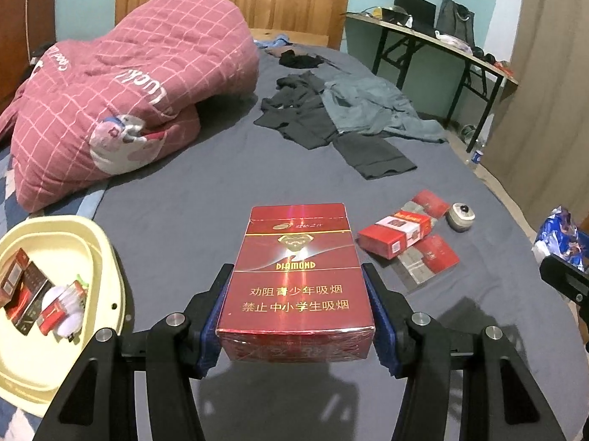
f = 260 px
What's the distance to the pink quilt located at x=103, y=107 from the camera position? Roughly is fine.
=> 11 in
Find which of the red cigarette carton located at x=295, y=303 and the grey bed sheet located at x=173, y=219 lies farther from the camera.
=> the grey bed sheet
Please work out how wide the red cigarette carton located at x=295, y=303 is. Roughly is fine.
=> 2 in
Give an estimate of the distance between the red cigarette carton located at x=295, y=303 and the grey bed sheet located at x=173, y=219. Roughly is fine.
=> 12 in
